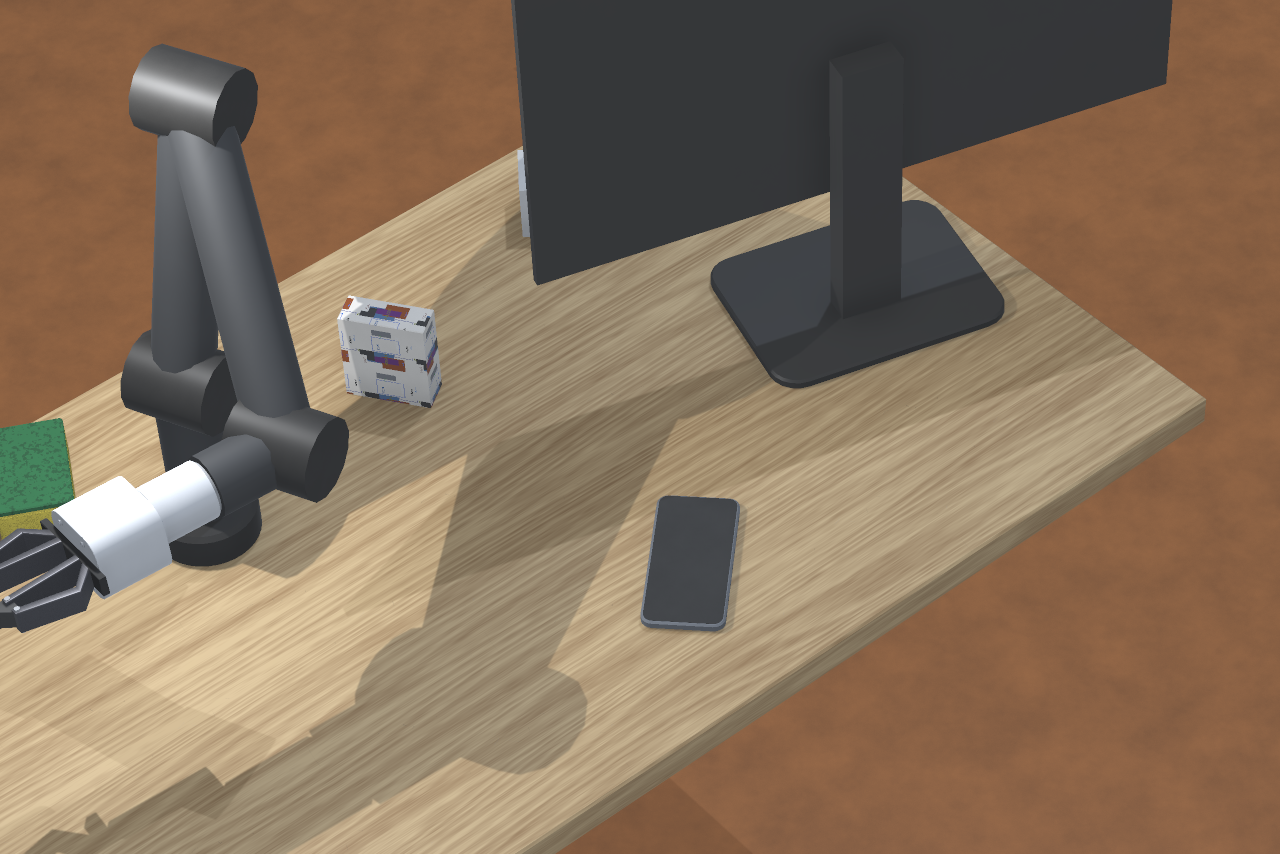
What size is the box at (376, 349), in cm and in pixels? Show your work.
True size ~ 8.4 cm
Opposite edges: (340, 343), (438, 360)
Size in the image = sqrt((438 - 340)**2 + (360 - 343)**2) = 99 px
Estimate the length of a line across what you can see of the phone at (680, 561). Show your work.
True size ~ 6.8 cm
Opposite edges: (649, 557), (732, 568)
Size in the image = sqrt((732 - 649)**2 + (568 - 557)**2) = 84 px
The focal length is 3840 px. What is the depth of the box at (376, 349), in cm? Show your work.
Distance from the camera = focal length * true size / size in the image = 3840 * 8.4 / 99 = 325.8 cm
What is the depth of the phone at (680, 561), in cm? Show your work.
Distance from the camera = focal length * true size / size in the image = 3840 * 6.8 / 84 = 310.9 cm
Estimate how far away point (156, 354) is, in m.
3.01
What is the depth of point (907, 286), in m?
3.32
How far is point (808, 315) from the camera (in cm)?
329.9
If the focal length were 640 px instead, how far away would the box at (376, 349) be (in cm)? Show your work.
Distance from the camera = focal length * true size / size in the image = 640 * 8.4 / 99 = 54.3 cm
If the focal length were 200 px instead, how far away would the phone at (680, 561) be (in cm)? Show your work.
Distance from the camera = focal length * true size / size in the image = 200 * 6.8 / 84 = 16.2 cm
